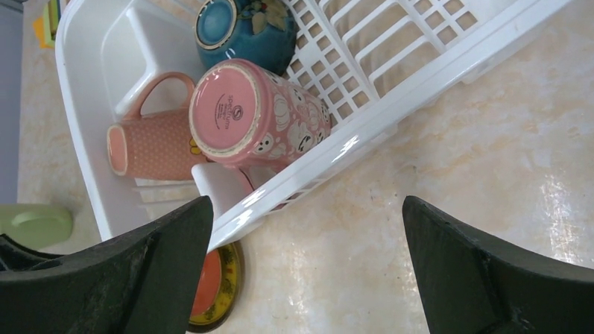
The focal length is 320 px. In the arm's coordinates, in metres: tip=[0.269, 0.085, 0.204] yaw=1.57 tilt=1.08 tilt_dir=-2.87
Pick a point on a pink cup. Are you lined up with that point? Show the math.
Pink cup: at (257, 118)
Going straight down, the gripper lands at: (397, 203)
Gap right in the picture ≈ -0.075 m
Gap up in the picture ≈ 0.063 m
Picture right, in the arm's axes = (cos(yaw), sin(yaw)) = (cos(1.57), sin(1.57)) = (0.001, 1.000)
Picture up, in the arm's axes = (-sin(yaw), cos(yaw)) = (-1.000, 0.001)
Move = gap right * picture right + gap up * picture up = -0.075 * (0.001, 1.000) + 0.063 * (-1.000, 0.001) = (-0.063, -0.075) m
Target = tip + move = (0.269, 0.085) + (-0.063, -0.075) = (0.206, 0.010) m
Distance to move = sqrt((-0.063)^2 + (-0.075)^2) = 0.098 m
Lined up (within 0.02 m)? 0.098 >= 0.02, so no
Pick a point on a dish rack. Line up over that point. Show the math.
Dish rack: at (405, 35)
Going straight down, the gripper lands at: (397, 203)
Gap right in the picture ≈ 0.017 m
Gap up in the picture ≈ 0.166 m
Picture right, in the arm's axes = (cos(yaw), sin(yaw)) = (cos(1.57), sin(1.57)) = (0.001, 1.000)
Picture up, in the arm's axes = (-sin(yaw), cos(yaw)) = (-1.000, 0.001)
Move = gap right * picture right + gap up * picture up = 0.017 * (0.001, 1.000) + 0.166 * (-1.000, 0.001) = (-0.166, 0.017) m
Target = tip + move = (0.269, 0.085) + (-0.166, 0.017) = (0.103, 0.102) m
Distance to move = sqrt((-0.166)^2 + 0.017^2) = 0.167 m
Lined up to begin with (within 0.02 m)? 0.167 >= 0.02, so no
